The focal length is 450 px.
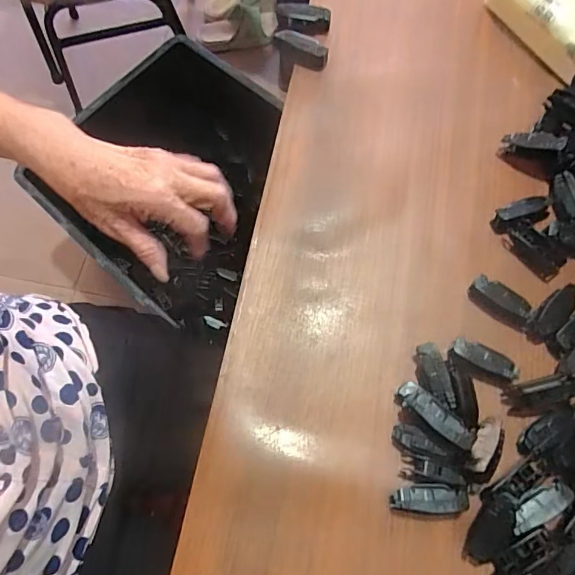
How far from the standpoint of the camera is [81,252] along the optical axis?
1133mm

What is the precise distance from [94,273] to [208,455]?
950 millimetres

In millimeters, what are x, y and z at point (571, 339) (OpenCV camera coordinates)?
(208, 38, 335)

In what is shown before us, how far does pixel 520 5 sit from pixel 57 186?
0.445 meters

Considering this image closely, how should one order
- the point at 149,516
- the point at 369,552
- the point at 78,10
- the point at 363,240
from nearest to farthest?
the point at 369,552, the point at 363,240, the point at 149,516, the point at 78,10

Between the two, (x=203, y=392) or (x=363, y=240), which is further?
(x=203, y=392)

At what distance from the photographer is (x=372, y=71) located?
0.457 m

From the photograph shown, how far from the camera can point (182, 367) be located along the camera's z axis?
0.545 m

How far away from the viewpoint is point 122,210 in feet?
1.076

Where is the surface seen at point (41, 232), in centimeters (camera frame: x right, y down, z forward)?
(-62.5, -13.9, 111.2)

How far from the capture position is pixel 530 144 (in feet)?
1.266

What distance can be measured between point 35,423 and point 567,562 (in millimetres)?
376

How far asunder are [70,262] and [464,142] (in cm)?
101.4

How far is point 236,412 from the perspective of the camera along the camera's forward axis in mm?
336

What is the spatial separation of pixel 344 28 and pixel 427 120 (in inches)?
5.24

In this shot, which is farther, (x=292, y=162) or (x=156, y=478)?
(x=156, y=478)

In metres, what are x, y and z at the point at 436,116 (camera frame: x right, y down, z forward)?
(0.146, -0.168, 0.446)

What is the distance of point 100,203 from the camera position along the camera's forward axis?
0.324 meters

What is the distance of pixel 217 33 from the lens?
1.261m

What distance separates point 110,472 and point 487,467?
320mm

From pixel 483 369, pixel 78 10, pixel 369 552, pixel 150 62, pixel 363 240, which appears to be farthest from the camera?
pixel 78 10

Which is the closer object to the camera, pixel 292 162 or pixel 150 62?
pixel 292 162

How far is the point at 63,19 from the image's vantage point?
1.010m
